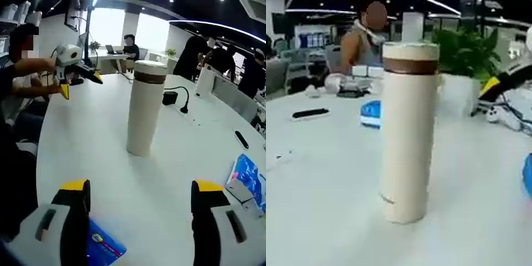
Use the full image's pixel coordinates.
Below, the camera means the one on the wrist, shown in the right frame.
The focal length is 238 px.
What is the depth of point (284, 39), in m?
2.988
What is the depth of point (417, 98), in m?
0.228
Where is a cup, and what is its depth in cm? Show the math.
Pixel: (409, 134)
Edges: (383, 132), (433, 133)
Span in pixels = √((433 − 383)² + (133 − 132)²) = 50 px
Physical span ≈ 5.5 cm
Depth = focal length × physical span / span in pixels = 238 × 5.5 / 50 = 26.2 cm
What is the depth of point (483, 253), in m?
0.259
